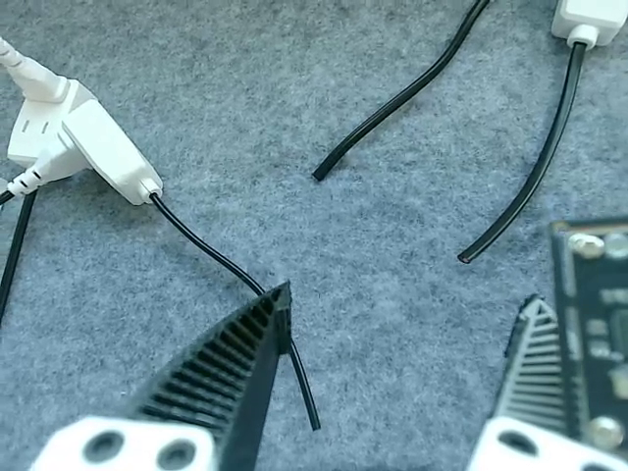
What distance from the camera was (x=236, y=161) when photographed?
9.16 inches

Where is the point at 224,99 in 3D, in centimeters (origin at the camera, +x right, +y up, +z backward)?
(-5.0, 7.7, -24.9)

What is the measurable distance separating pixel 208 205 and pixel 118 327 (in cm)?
7.1

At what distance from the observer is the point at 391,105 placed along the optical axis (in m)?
0.230

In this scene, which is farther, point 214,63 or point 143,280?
point 214,63

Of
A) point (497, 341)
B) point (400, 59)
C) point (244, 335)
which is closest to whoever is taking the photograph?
point (244, 335)

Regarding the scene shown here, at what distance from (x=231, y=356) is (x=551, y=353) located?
71mm

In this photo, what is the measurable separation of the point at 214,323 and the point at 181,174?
0.083 metres

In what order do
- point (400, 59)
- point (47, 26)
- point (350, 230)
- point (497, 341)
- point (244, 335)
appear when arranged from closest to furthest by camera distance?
1. point (244, 335)
2. point (497, 341)
3. point (350, 230)
4. point (400, 59)
5. point (47, 26)

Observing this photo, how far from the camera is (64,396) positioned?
19.7cm

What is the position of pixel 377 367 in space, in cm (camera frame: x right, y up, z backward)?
(2.7, -5.5, -18.6)

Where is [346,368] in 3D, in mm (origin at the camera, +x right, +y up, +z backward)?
(14, -55, -187)

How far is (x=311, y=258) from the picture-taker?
207 mm

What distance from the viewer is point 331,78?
24.7 centimetres

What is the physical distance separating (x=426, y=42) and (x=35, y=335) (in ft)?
0.823

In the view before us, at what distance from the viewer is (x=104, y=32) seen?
11.02 inches

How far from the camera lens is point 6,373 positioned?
8.03 inches

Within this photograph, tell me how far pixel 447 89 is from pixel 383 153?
0.051 metres

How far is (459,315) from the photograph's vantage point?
0.190 metres

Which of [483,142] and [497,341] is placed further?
[483,142]

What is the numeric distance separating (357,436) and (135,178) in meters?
0.148

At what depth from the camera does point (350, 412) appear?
0.180 meters

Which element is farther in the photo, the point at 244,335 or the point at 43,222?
the point at 43,222
